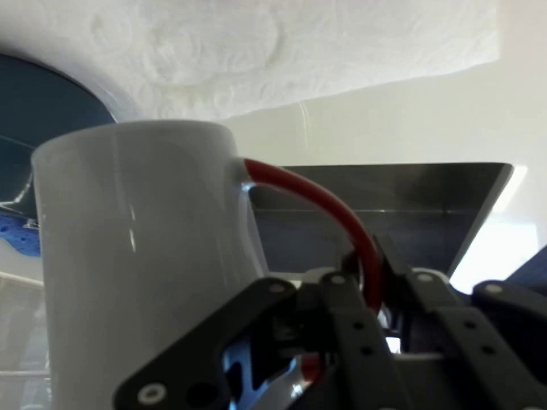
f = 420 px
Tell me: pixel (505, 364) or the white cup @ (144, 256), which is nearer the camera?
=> That would be pixel (505, 364).
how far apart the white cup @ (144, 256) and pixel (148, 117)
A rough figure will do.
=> Around 21 centimetres.
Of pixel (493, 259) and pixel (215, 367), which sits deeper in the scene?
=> Pixel (493, 259) is further away.
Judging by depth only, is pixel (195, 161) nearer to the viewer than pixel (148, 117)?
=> yes
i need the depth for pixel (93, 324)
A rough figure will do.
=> It's 12 centimetres away.
